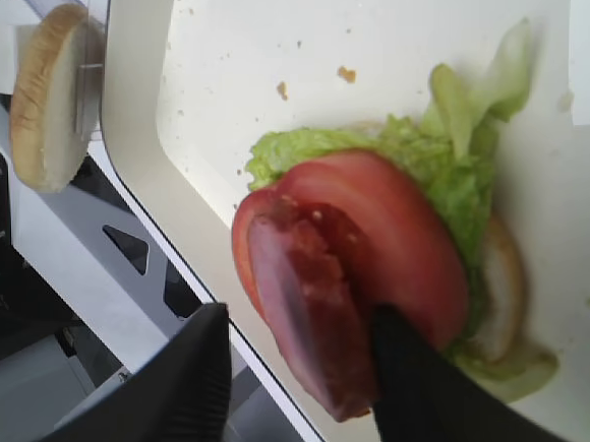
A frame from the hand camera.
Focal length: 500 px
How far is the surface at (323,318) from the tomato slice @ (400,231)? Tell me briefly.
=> Around 1.1 in.
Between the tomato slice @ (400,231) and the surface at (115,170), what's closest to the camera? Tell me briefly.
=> The nearer one is the tomato slice @ (400,231).
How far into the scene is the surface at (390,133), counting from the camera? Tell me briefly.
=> Somewhere near 5.4 in.
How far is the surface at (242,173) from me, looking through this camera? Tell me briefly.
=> Estimated at 8.5 in.
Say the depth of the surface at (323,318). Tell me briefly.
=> I'd say 4.3 in.
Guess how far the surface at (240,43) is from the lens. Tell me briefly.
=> Estimated at 7.5 in.
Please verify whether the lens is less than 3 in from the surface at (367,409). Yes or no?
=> no
